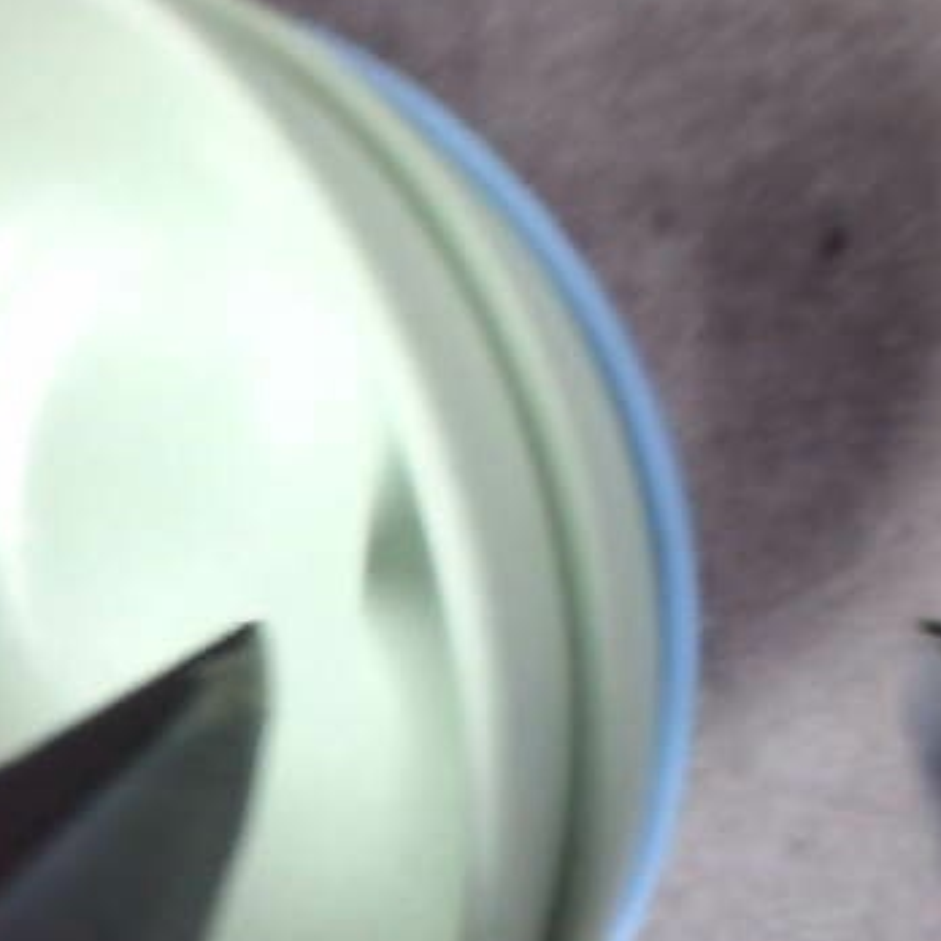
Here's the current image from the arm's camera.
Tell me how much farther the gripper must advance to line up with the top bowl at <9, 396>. Around 4.5 centimeters to go.
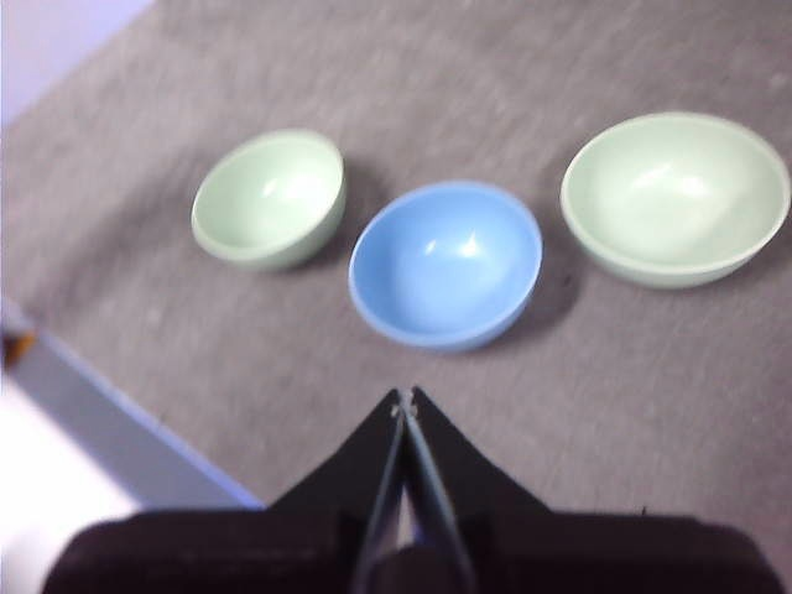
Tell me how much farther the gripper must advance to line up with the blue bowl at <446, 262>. Around 30.6 centimeters to go.
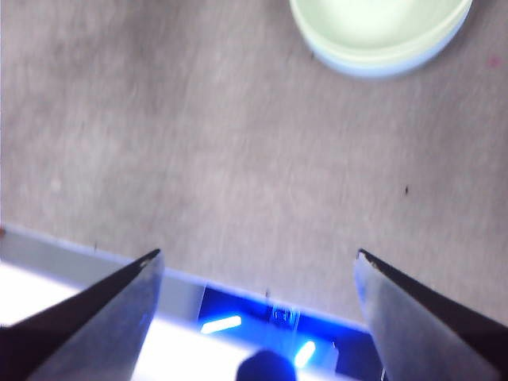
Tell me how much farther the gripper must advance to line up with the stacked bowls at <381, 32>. Around 24.5 centimeters to go.
